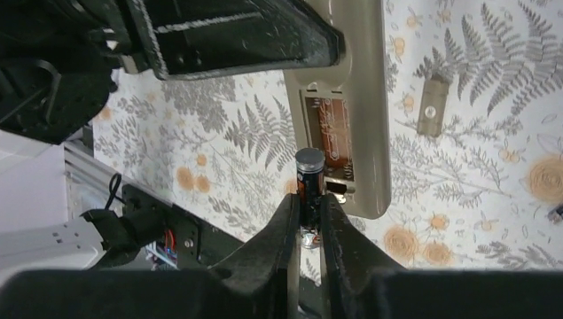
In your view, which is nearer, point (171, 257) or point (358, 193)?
point (358, 193)

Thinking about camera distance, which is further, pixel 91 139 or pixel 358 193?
pixel 91 139

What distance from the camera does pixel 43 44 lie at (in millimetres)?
242

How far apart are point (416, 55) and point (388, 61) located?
0.097 ft

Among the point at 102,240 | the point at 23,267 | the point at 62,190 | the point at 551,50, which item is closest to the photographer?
the point at 551,50

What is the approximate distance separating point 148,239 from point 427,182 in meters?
0.467

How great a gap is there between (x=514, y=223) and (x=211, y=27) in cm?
34.2

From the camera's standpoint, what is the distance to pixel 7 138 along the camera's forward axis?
0.877 ft

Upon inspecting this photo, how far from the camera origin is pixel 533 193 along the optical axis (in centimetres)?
34.2

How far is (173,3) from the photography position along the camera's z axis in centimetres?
17.4

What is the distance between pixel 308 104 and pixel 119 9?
0.313ft

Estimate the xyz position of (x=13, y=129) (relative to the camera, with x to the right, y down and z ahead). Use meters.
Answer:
(-0.174, -0.020, 0.264)

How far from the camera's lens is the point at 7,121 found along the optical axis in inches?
10.11

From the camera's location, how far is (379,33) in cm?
15.4

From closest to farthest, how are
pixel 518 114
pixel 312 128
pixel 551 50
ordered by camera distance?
1. pixel 312 128
2. pixel 551 50
3. pixel 518 114

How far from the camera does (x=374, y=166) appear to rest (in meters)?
0.182

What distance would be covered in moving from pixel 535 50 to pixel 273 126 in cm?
30.3

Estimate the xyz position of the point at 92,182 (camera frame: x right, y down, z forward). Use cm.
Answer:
(-38.0, 4.7, 80.9)

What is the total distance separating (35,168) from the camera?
0.817 meters

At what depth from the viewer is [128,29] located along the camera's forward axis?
0.591ft

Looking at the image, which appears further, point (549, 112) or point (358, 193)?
point (549, 112)

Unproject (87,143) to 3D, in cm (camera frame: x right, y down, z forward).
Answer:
(-39.4, -3.2, 81.5)

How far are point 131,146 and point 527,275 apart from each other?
0.729 meters
